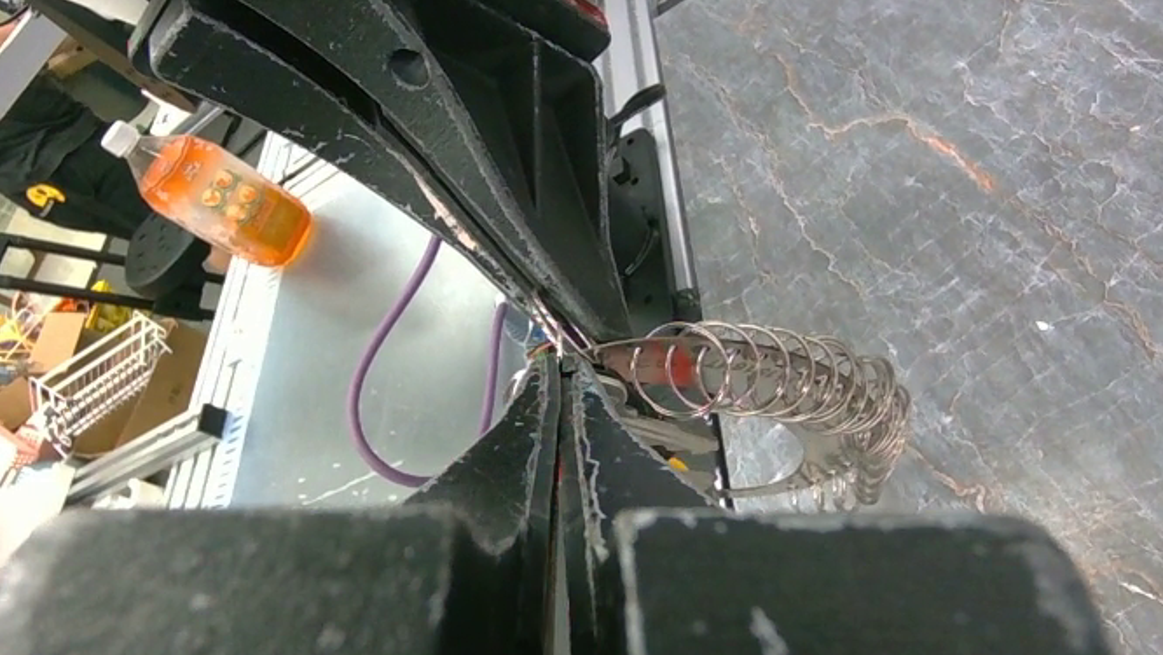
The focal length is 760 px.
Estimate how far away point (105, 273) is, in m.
2.202
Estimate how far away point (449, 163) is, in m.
0.171
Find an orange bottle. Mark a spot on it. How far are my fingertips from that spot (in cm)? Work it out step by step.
Where the fingertips would meet: pixel (561, 374), depth ≈ 15.0 cm
Orange bottle: pixel (205, 189), depth ≈ 72.2 cm
Ahead = object depth - fingertip depth = 72.2 - 15.0 = 57.2 cm
Right of the fingertips ≈ -34.8 cm
Down from the fingertips ≈ -11.2 cm
Straight-line distance = sqrt(ahead^2 + right^2 + down^2) = sqrt(57.2^2 + (-34.8)^2 + (-11.2)^2) = 67.9 cm
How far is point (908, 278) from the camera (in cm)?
38.2
